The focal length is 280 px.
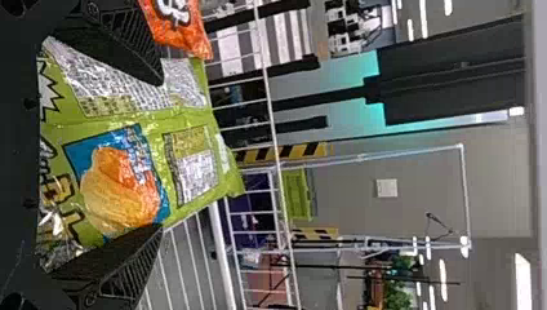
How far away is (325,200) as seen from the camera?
2.051 m

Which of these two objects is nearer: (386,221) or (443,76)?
(443,76)

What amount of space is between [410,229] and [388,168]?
43.0 centimetres

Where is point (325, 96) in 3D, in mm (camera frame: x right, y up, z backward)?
(219, 243, -1177)

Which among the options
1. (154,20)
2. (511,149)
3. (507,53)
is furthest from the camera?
(511,149)

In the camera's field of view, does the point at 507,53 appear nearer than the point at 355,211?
Yes

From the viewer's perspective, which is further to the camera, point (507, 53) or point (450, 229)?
point (450, 229)

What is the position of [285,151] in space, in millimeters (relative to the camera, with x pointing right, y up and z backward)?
(88, 16, -2043)

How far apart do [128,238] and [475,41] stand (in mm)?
1311

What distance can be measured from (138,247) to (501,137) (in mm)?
2120

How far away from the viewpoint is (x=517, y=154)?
1.668 metres

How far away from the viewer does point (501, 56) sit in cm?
102.1

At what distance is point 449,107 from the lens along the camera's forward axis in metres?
1.107

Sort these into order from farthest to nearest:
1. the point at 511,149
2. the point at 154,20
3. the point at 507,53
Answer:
the point at 511,149
the point at 507,53
the point at 154,20

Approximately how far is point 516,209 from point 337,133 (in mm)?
1176

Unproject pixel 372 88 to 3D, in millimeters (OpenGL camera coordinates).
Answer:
(393, 261, -1111)

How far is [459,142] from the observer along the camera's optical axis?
68.70 inches

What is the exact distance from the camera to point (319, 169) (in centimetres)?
203.6

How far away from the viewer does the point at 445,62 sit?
1.060 m

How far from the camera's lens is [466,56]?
3.447 feet

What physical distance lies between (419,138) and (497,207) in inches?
24.34

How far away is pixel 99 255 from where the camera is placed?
0.144 metres

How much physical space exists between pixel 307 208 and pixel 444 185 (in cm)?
88.2
